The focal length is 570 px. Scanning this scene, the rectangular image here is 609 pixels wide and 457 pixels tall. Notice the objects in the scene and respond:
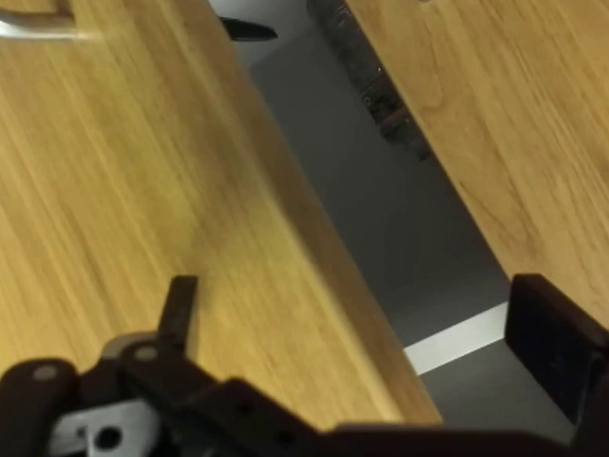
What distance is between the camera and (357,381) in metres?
0.141

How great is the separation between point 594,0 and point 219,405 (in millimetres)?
297

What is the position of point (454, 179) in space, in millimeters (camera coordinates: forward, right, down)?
(319, 79, -26)

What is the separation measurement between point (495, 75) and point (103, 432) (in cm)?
27.2

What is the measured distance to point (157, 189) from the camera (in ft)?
0.527

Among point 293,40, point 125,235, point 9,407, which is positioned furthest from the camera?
point 293,40

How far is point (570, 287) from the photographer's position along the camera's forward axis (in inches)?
12.30

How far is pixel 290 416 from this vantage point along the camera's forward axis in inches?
3.56

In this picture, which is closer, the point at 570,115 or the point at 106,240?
the point at 106,240

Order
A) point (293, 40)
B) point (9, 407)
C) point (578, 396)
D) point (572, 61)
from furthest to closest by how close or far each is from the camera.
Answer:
point (293, 40) → point (572, 61) → point (578, 396) → point (9, 407)

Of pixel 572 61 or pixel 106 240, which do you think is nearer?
pixel 106 240

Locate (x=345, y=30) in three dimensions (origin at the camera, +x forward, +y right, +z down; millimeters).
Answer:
(520, 35, -177)

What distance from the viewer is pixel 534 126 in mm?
310

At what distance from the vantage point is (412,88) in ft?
1.050

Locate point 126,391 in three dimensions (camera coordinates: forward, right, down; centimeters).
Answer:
(10.9, -3.5, 3.2)

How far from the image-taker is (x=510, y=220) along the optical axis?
1.035 ft

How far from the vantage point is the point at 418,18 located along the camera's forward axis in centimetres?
31.7

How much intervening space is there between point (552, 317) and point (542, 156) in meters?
0.187

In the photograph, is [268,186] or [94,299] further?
[94,299]

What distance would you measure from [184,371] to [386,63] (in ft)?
0.832

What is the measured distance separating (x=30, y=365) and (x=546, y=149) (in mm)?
278

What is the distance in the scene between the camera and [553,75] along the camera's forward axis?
307mm

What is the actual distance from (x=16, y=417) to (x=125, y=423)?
25 millimetres
